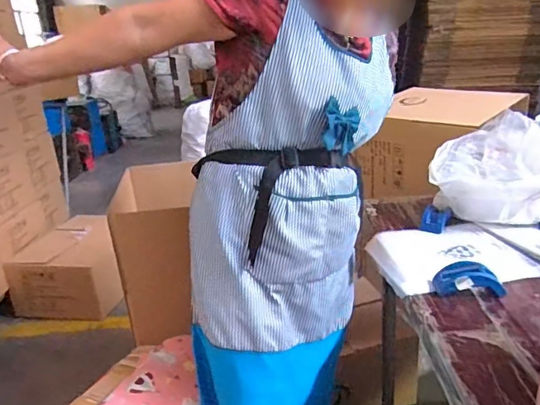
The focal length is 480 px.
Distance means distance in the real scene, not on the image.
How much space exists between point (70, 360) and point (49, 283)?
21.11 inches

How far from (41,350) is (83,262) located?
430mm

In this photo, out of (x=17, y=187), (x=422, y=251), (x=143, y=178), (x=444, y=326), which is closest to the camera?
(x=444, y=326)

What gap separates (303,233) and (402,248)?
0.394 meters

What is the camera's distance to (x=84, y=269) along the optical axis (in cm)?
233.5

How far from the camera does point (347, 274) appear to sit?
103.9 cm

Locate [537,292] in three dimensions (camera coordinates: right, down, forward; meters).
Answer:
(0.543, 0.182, 0.949)

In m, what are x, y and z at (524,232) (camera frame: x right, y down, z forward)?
(0.660, 0.078, 1.215)

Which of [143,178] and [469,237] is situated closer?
[469,237]

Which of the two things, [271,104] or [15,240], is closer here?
[271,104]

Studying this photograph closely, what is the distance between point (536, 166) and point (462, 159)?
0.620 feet

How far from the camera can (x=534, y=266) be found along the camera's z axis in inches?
40.82

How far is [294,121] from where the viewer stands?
0.868m

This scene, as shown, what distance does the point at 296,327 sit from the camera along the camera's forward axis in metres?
0.957

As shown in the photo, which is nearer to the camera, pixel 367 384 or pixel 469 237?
pixel 469 237

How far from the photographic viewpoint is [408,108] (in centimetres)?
192.1

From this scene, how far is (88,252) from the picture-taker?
2367 mm

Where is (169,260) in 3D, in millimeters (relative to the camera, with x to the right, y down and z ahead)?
(-288, 167, 1382)

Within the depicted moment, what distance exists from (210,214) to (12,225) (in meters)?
2.008

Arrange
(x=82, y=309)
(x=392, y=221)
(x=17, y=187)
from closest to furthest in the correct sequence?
(x=392, y=221) → (x=82, y=309) → (x=17, y=187)

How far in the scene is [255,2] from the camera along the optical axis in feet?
2.765

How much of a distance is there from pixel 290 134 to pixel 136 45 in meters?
0.322

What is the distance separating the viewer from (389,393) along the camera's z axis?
143.9 centimetres
